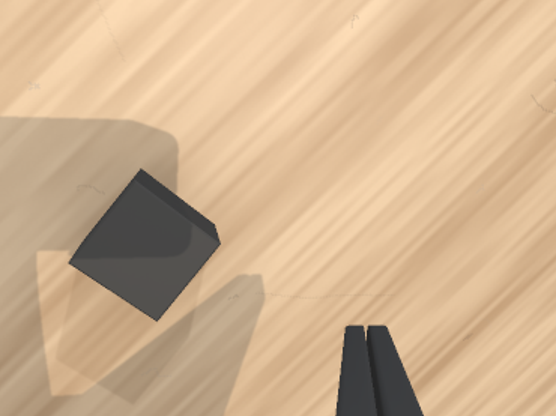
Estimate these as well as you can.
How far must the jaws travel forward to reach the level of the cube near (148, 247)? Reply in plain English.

1.7 in more.

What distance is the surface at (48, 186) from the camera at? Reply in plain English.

About 6.4 in from the camera.

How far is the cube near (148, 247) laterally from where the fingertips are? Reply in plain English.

2.1 in to the left or so.

